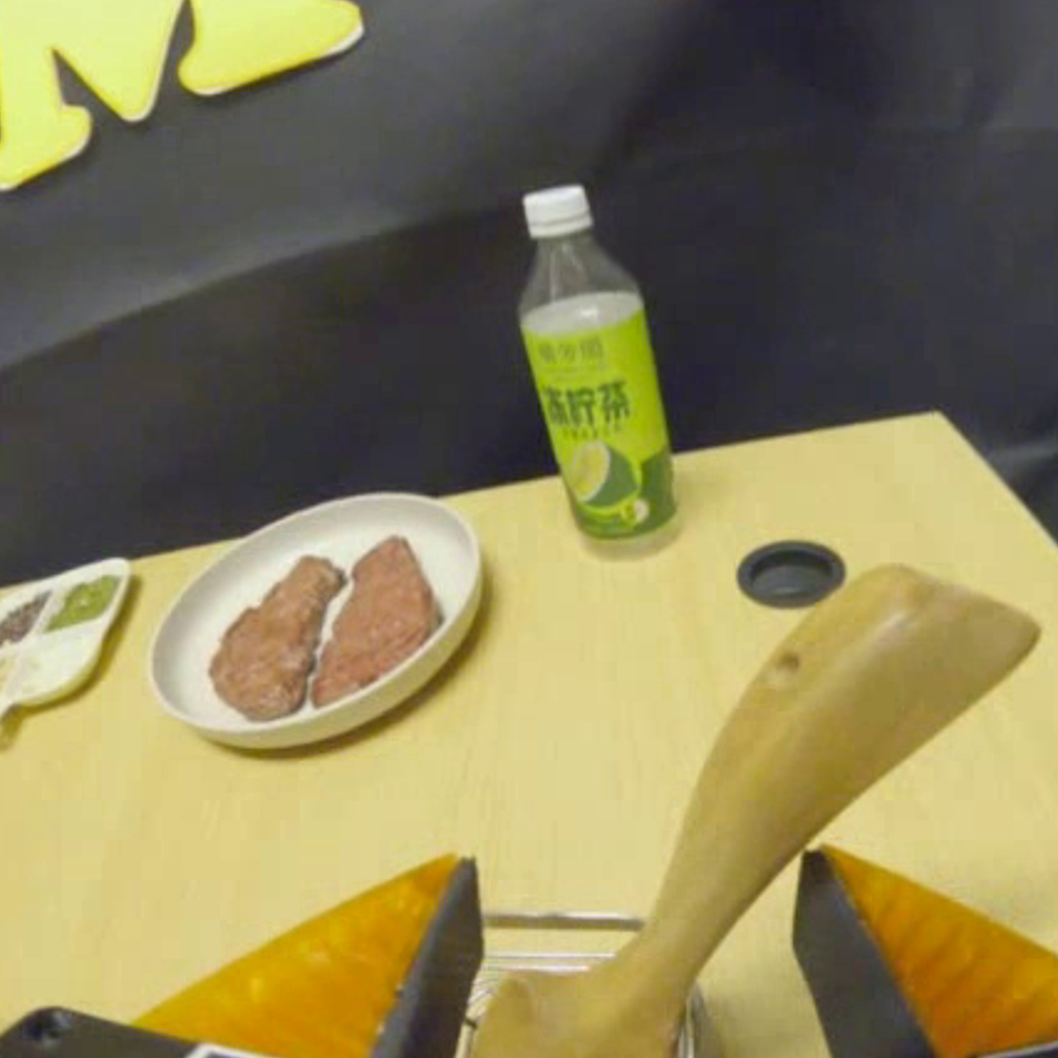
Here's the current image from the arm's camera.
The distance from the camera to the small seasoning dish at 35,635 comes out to 18.2 in.
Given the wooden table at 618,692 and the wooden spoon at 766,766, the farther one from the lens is the wooden table.
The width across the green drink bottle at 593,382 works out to 2.4 in.
